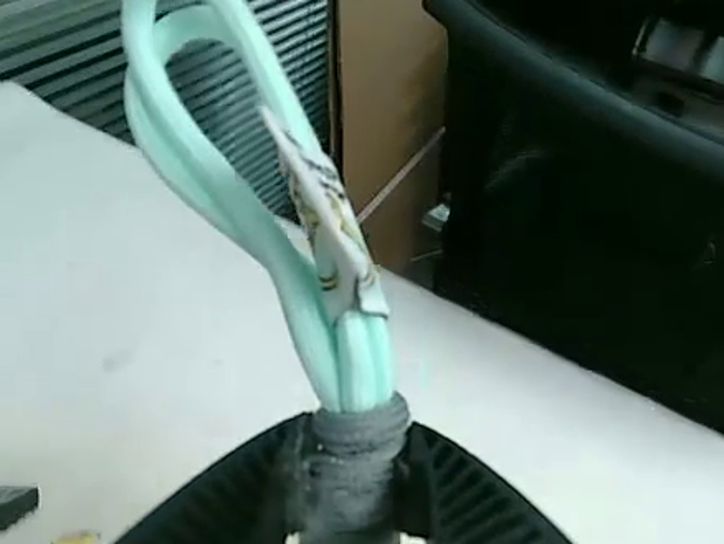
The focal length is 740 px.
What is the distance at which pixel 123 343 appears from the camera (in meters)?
0.531

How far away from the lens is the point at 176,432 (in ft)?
1.577

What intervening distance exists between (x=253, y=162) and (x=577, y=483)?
85.2 centimetres

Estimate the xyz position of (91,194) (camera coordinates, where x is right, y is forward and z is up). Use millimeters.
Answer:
(-229, 645, 65)

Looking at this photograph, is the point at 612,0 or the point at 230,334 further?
the point at 612,0

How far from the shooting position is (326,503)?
0.409 ft

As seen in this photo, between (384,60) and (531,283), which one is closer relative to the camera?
(531,283)

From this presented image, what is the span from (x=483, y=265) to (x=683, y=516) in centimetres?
34.9

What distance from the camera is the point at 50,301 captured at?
55.0cm

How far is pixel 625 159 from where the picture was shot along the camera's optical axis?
55.0 centimetres

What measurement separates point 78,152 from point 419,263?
100.9 cm

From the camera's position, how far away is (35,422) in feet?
1.552

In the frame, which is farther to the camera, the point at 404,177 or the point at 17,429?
the point at 404,177

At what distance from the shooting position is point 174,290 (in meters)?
0.575

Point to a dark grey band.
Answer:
(351,491)

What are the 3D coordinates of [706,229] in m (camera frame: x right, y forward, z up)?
(0.269, 0.580, 0.033)

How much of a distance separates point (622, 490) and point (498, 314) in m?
0.307

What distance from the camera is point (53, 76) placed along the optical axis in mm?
857
